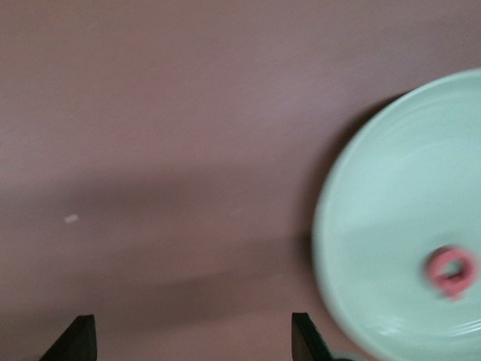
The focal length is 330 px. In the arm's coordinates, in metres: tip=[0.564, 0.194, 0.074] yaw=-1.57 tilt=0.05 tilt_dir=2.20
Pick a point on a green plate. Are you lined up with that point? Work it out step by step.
Green plate: pixel (405, 195)
Going straight down, the gripper lands at: (203, 265)
Error right in the image ≈ 0.138 m
Error up in the image ≈ 0.051 m
Image right, in the arm's axes = (cos(yaw), sin(yaw)) = (cos(-1.57), sin(-1.57)) = (0.001, -1.000)
Image up, in the arm's axes = (-sin(yaw), cos(yaw)) = (1.000, 0.001)
Move = error right × image right + error up × image up = 0.138 × (0.001, -1.000) + 0.051 × (1.000, 0.001) = (0.051, -0.138) m
New position = tip + move = (0.564, 0.194) + (0.051, -0.138) = (0.615, 0.056) m
Distance to move = √(0.051² + (-0.138)²) = 0.147 m
Lined up (within 0.02 m)? 0.147 ≥ 0.02, so no
